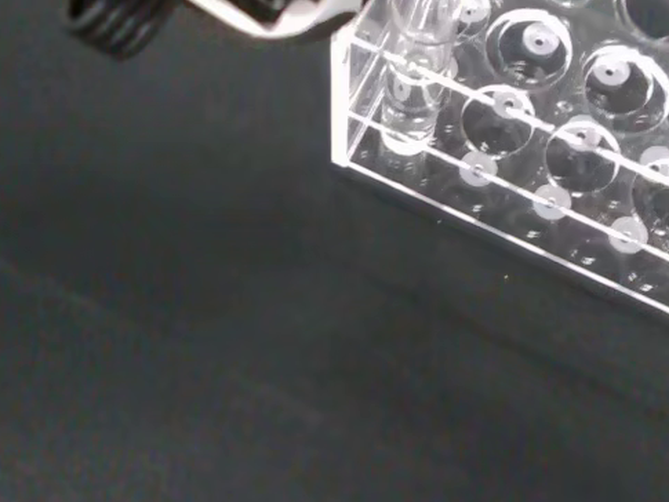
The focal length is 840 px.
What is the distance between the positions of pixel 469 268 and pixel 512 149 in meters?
0.04

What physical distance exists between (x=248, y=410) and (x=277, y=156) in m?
0.08

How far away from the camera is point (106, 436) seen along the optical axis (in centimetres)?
23.5

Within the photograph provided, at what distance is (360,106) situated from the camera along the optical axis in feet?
0.74

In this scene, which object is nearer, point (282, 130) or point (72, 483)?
point (72, 483)

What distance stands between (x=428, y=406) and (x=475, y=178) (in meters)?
0.07

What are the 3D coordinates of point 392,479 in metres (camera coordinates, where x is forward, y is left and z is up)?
(0.232, -0.016, -0.063)

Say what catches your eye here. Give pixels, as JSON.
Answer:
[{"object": "clear plastic rack", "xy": [592, 182]}]

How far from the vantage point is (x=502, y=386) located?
24.0 centimetres

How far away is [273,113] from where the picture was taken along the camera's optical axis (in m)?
0.27

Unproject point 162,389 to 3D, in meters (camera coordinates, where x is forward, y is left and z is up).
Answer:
(0.239, 0.048, -0.039)

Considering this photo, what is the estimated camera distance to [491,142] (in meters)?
0.23

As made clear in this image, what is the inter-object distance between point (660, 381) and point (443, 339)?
6.3cm

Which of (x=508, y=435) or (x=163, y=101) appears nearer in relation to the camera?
(x=508, y=435)

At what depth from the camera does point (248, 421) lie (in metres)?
0.24

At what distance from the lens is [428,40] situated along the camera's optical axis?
0.20 meters

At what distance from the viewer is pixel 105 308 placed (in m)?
0.25
